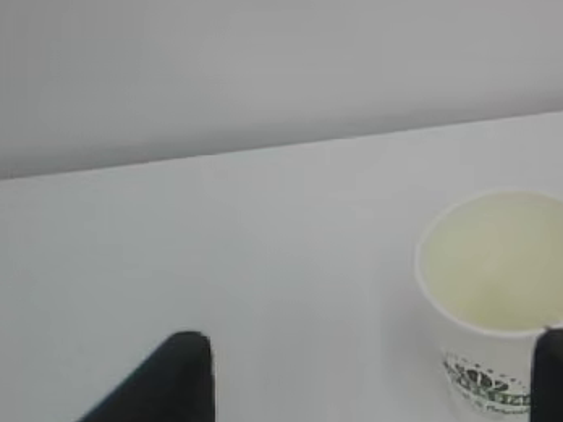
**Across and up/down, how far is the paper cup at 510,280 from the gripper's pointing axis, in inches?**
Right 3.1 in; down 5.2 in

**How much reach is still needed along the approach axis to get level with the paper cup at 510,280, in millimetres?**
Around 283 mm

